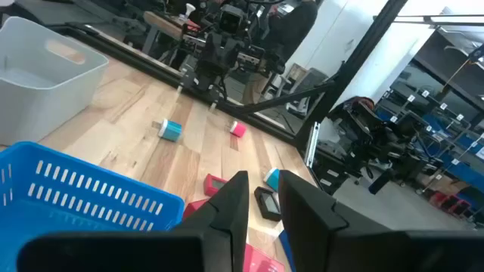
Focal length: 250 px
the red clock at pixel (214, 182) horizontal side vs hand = left
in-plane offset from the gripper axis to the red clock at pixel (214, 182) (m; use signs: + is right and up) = [-0.058, -0.145]
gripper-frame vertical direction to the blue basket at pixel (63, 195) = down
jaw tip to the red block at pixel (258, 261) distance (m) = 0.211
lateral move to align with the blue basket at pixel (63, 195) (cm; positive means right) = -18.3
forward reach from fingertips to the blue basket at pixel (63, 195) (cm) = 10.2
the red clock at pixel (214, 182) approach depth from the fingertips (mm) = 248
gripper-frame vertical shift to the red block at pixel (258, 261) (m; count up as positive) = -0.174
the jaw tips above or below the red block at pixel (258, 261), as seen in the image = above
